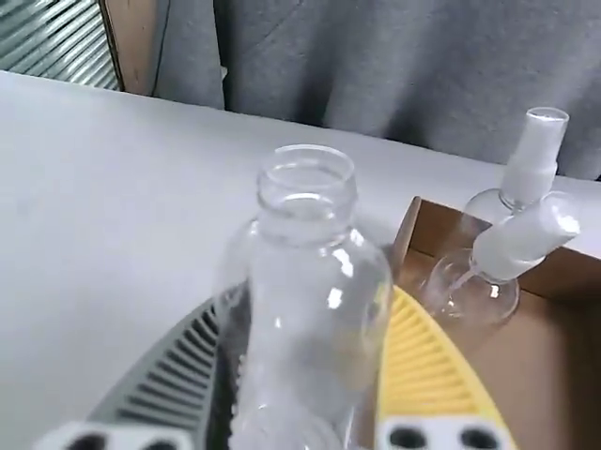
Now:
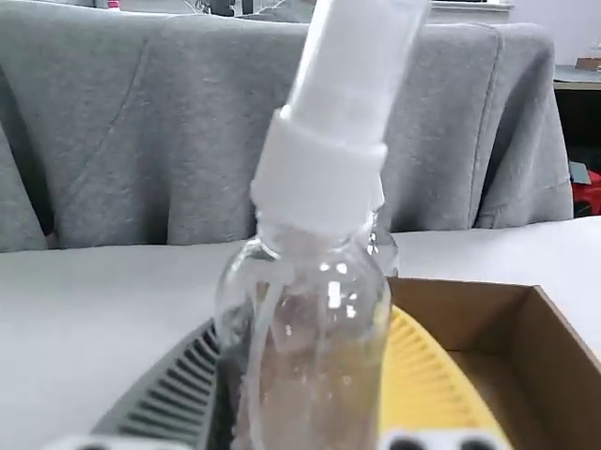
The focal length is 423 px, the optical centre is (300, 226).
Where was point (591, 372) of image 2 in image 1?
out of view
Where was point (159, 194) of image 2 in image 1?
[329, 69]
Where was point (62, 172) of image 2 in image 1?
[254, 28]
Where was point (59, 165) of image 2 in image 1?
[253, 20]
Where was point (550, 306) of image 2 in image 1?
out of view
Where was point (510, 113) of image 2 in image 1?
out of view
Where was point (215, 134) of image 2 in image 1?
[400, 28]
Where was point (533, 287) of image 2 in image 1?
out of view
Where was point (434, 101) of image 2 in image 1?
out of view
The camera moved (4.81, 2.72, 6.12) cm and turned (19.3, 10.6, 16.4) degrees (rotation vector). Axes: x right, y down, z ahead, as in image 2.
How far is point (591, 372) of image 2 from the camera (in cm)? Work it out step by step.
Match in image 1: out of view, so can't triangulate
Depth by eye: about 17.7 cm
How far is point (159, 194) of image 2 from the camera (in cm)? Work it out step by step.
Match in image 1: (329, 69)
Lens distortion: small
Corrected for the turn = (329, 69) rotated by (-19.3, -10.6, -16.4) degrees = (228, 225)
Shift in x = 228 - 159 = 69 px
Pixels from centre = 228 - 300 = -72 px
Depth = (focal length * move right - pixels from centre * move ahead) / shift = (423 * 4.81 - (-72) * 6.12) / 69 = (2034.63 - (-440.64)) / 69 = 2475.27 / 69 = 35.9 cm
